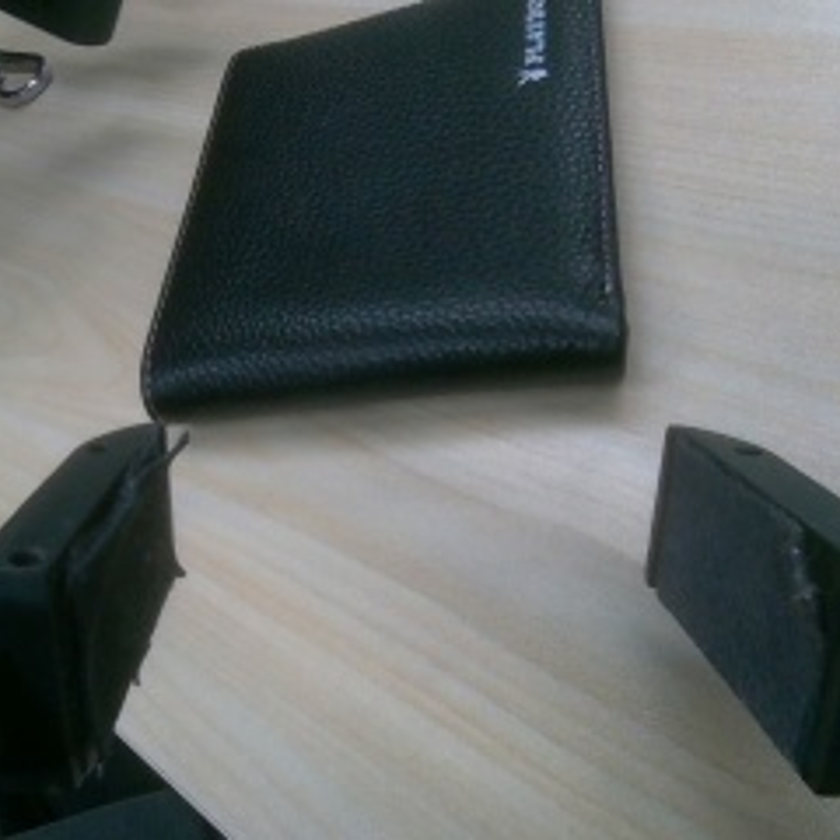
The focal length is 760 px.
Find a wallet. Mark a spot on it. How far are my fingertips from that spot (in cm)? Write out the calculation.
Where the fingertips would meet: pixel (402, 464), depth: about 11.2 cm
Wallet: pixel (397, 246), depth: about 15.3 cm
Ahead = object depth - fingertip depth = 15.3 - 11.2 = 4.1 cm
Right of the fingertips: about 0.2 cm
Down from the fingertips: about -4.1 cm
Straight-line distance = sqrt(ahead^2 + right^2 + down^2) = sqrt(4.1^2 + 0.2^2 + (-4.1)^2) = 5.8 cm
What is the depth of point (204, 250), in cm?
17.6
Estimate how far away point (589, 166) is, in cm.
14.7
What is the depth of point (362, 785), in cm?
12.8
